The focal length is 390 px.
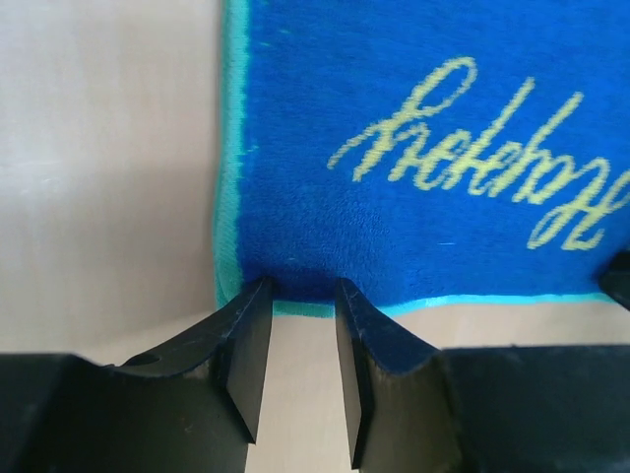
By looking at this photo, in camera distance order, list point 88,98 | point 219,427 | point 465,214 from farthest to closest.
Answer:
point 465,214 > point 88,98 > point 219,427

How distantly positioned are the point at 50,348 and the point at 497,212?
0.186 meters

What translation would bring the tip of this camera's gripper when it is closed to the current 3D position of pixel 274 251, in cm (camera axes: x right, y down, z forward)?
(-1.0, -1.3, -0.7)

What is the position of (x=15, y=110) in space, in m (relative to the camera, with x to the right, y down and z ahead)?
(-0.079, -0.034, 0.099)

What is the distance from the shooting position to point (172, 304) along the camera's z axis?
14.2 cm

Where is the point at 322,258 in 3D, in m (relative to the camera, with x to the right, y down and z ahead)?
(0.002, 0.006, 0.151)

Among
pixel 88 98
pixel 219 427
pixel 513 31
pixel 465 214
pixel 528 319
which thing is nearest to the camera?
pixel 219 427

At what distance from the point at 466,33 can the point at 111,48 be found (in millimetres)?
113

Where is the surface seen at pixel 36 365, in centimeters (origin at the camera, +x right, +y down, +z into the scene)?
(-2.4, 1.1, 3.3)

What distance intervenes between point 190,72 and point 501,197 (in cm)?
13.6

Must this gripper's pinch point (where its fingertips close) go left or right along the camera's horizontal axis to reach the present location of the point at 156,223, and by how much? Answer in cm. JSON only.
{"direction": "left", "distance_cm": 4.7}

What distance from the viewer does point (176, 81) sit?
0.110m

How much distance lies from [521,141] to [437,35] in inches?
2.44

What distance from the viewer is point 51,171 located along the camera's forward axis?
108 millimetres

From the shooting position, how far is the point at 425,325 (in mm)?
199

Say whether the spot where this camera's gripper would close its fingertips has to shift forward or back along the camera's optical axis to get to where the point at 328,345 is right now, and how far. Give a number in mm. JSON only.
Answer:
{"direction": "forward", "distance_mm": 33}

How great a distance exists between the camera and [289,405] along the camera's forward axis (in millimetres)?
191

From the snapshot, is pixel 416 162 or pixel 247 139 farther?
pixel 416 162

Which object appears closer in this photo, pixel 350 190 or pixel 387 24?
pixel 387 24

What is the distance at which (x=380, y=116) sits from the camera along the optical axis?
134 mm

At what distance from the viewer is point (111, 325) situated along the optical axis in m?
0.137

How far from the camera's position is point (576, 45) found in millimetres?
150

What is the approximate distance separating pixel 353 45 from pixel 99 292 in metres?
0.117

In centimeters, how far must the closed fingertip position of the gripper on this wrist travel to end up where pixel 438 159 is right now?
7.2

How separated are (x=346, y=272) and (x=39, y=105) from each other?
0.113 m

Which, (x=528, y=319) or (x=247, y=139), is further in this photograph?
(x=528, y=319)

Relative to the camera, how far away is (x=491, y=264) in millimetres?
187
